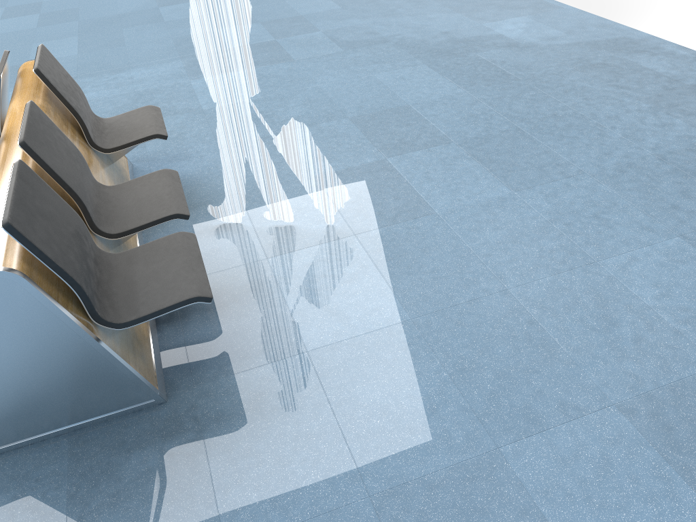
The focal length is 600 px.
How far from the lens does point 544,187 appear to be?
3.51m

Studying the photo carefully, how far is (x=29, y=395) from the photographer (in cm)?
220

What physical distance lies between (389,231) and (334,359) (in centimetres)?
97

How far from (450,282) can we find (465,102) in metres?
2.17

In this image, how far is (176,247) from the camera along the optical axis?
102 inches

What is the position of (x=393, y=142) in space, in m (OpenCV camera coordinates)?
(0.31, -0.81, 4.13)

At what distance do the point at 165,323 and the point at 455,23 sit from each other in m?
4.76

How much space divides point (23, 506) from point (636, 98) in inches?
175

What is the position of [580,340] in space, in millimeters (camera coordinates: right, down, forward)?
(976, 332, 2528)

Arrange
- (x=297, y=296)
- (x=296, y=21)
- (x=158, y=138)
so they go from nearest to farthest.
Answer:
(x=297, y=296) → (x=158, y=138) → (x=296, y=21)

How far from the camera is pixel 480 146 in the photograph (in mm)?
3987

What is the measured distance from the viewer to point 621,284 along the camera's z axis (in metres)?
2.79

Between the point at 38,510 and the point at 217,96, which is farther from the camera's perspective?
the point at 217,96

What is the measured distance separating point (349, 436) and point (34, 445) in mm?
1209

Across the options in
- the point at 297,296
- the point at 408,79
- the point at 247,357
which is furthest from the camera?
the point at 408,79

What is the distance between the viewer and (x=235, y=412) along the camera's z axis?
7.75 feet

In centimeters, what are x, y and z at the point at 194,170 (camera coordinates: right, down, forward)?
(-103, -60, 402)

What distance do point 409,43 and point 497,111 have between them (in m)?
1.78

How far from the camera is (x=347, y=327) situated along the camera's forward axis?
2.70 meters

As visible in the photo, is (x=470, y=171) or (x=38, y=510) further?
(x=470, y=171)

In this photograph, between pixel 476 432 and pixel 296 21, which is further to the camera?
pixel 296 21

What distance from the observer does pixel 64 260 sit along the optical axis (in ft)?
6.90

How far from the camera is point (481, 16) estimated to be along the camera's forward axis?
6.30 m
